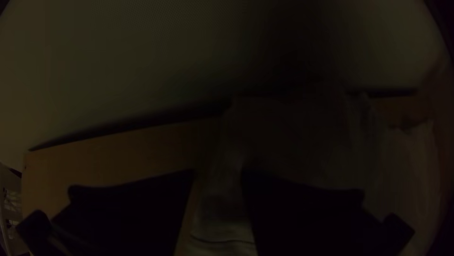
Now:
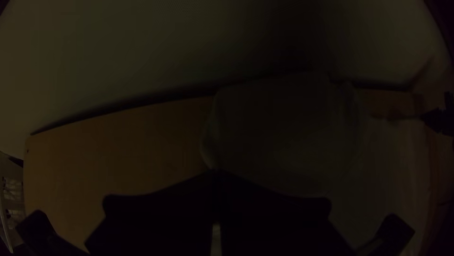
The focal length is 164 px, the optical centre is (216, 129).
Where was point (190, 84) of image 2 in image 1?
[193, 101]
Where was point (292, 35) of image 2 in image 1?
[306, 41]
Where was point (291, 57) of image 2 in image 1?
[303, 66]
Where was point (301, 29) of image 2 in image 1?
[315, 33]
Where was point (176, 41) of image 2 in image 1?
[174, 51]
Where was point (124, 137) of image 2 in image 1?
[120, 161]
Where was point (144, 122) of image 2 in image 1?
[141, 144]
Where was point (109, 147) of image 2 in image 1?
[104, 171]
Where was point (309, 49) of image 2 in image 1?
[322, 57]
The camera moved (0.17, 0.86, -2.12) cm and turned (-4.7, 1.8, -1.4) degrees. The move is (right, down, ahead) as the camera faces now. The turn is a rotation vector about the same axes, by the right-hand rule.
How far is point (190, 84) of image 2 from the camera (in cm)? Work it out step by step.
In image 1: (193, 101)
Lens distortion: small
Without the rotation = (193, 101) rotated by (4.7, -1.8, 1.4) degrees = (188, 86)
Parallax in x = 188 - 190 = -2 px, too small to triangulate
Depth ≈ 18.1 cm
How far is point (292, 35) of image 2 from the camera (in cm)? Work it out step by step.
In image 1: (306, 41)
Lens distortion: too large to triangulate
Depth ≈ 13.0 cm
